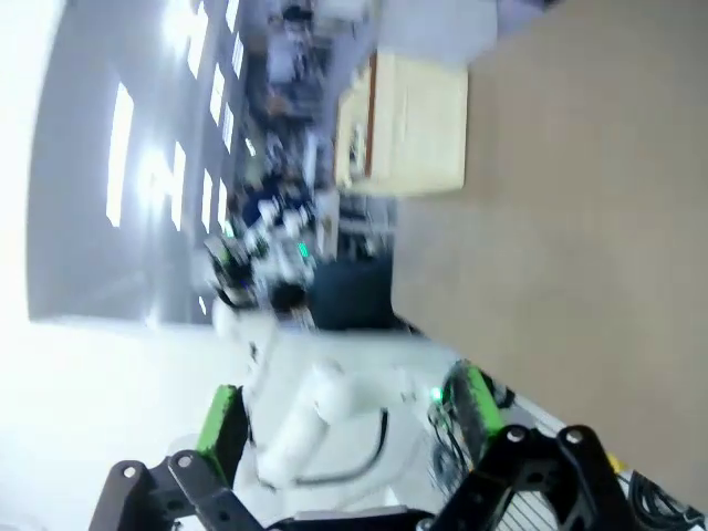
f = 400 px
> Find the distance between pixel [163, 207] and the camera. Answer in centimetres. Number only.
358
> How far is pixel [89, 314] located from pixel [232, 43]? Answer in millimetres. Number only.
3871
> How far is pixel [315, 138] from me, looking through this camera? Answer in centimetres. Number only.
494
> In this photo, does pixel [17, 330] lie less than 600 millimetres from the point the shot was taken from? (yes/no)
no
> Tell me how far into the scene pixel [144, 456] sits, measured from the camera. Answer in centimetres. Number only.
173
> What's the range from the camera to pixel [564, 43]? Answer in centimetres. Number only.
45
